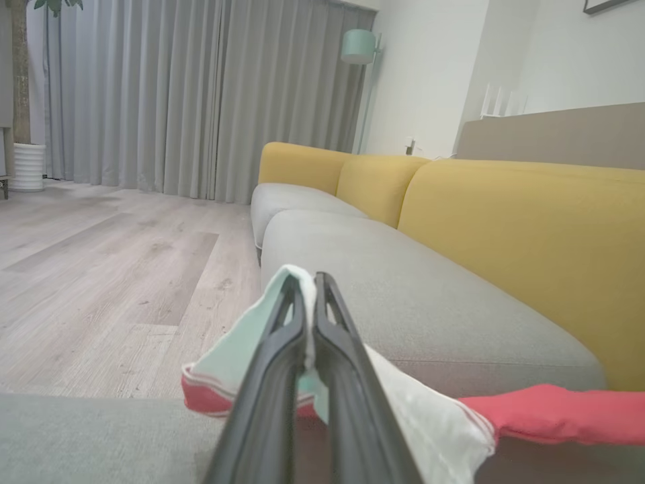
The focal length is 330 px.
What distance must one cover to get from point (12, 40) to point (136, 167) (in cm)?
131.0

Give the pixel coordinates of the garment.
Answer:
[582,413]

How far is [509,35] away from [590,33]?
380 mm

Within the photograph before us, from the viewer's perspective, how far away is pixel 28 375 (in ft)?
2.300

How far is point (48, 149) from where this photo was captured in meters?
3.039

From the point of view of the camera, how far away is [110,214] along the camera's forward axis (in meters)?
2.205

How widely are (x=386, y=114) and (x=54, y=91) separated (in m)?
3.071

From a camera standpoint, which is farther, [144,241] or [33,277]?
[144,241]

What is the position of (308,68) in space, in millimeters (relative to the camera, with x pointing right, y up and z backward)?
(-146, 1729, -3322)

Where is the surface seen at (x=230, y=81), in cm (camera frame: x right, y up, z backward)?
(-90.3, 157.4, -320.7)

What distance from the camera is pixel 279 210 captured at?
1549 millimetres

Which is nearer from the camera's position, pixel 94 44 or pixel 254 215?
pixel 254 215

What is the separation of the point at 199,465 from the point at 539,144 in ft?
4.771

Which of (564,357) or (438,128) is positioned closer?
(564,357)

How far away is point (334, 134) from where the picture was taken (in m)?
3.539

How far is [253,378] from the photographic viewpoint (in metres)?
0.065

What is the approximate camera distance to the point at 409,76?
2.407 metres

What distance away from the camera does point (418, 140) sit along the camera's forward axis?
7.020ft
